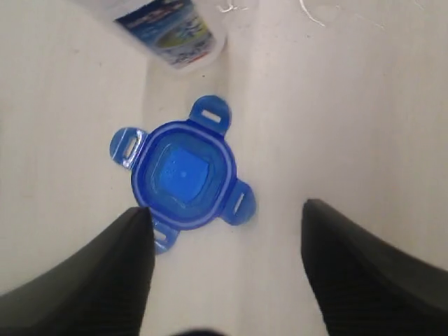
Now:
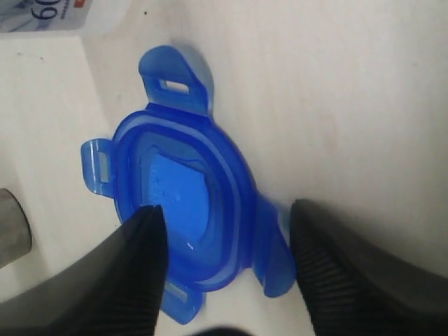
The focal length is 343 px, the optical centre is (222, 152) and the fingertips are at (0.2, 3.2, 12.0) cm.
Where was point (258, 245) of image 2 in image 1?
[229, 204]
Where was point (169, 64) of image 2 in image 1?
[215, 105]
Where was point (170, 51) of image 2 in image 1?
[219, 100]
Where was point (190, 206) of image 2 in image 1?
[190, 180]
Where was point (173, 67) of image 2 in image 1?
[217, 107]
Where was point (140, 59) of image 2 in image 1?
[199, 97]
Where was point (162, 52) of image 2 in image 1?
[214, 98]
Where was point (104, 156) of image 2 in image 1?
[134, 140]
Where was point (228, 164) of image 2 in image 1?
[230, 161]
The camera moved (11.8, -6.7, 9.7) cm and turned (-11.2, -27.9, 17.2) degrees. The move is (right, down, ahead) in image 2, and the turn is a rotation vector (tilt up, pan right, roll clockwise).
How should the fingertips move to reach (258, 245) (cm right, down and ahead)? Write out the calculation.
Same point in image 1: (229, 204)
Lens distortion: small
Corrected for the turn = (229, 204) rotated by (11.2, 27.9, -17.2) degrees = (417, 106)
Shift in x = 417 − 258 = 159 px
Pixels from centre = 417 − 222 = 195 px
Depth = (focal length × move right − pixels from centre × move ahead) ÷ shift = (343 × 11.8 − 195 × 9.7) ÷ 159 = (4047.4 − 1891.5) ÷ 159 = 2155.9 ÷ 159 = 13.6 cm
Right of the camera = (x − centre x) × depth ÷ focal length = (258 − 222) × 13.6 ÷ 343 = 1.4 cm
Down from the camera = (y − centre y) × depth ÷ focal length = (245 − 152) × 13.6 ÷ 343 = 3.7 cm
From the fingertips = (right, down, depth) − fingertips = (1.4, 3.7, 13.6) − (0.2, 3.2, 12.0) = (1.2, 0.5, 1.6) cm
Is that point where the fingertips would close? maybe
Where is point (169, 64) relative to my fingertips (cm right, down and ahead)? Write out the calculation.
Same point in image 1: (215, 105)
Lens distortion: small
Corrected for the turn = (215, 105) rotated by (11.2, 27.9, -17.2) degrees = (368, 1)
Shift in x = 368 − 169 = 199 px
Pixels from centre = 368 − 222 = 146 px
Depth = (focal length × move right − pixels from centre × move ahead) ÷ shift = (343 × 11.8 − 146 × 9.7) ÷ 199 = (4047.4 − 1416.2) ÷ 199 = 2631.2 ÷ 199 = 13.2 cm
Right of the camera = (x − centre x) × depth ÷ focal length = (169 − 222) × 13.2 ÷ 343 = -2.0 cm
Down from the camera = (y − centre y) × depth ÷ focal length = (64 − 152) × 13.2 ÷ 343 = -3.4 cm
From the fingertips = (right, down, depth) − fingertips = (-2.0, -3.4, 13.2) − (0.2, 3.2, 12.0) = (-2.2, -6.6, 1.2) cm
Is that point where the fingertips would close? no
